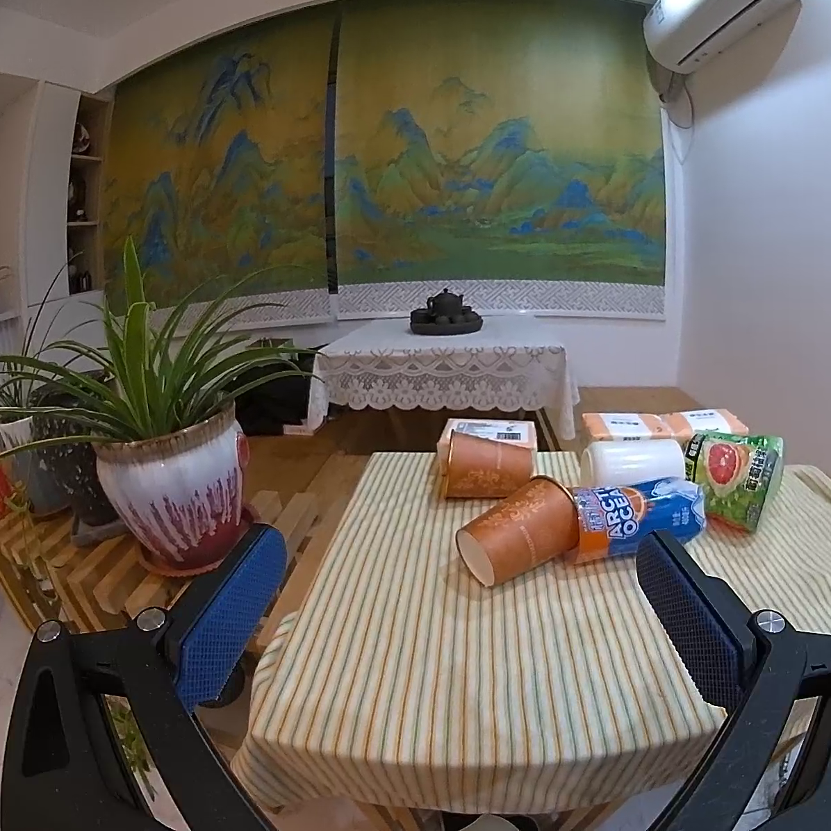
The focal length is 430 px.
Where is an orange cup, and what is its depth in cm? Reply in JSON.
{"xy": [531, 528], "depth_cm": 31.5}
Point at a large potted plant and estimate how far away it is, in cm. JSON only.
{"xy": [160, 424], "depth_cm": 31.8}
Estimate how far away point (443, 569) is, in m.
0.344
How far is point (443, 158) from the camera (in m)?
1.607
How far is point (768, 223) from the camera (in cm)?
104.6
